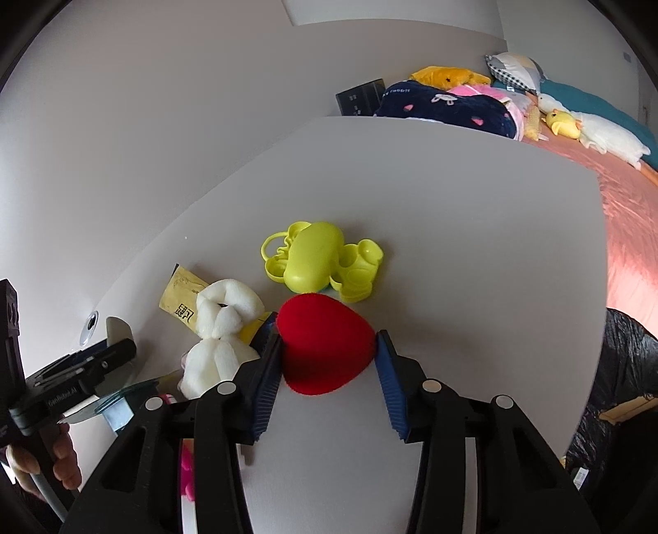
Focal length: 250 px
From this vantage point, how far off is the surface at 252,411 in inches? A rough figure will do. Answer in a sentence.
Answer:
Its depth is about 3 inches.
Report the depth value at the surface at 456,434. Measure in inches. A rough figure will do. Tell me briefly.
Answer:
2 inches, roughly.
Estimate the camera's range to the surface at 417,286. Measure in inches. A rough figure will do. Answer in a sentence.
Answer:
It's about 6 inches away.
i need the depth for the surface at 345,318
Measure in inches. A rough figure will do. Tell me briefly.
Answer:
Approximately 4 inches.
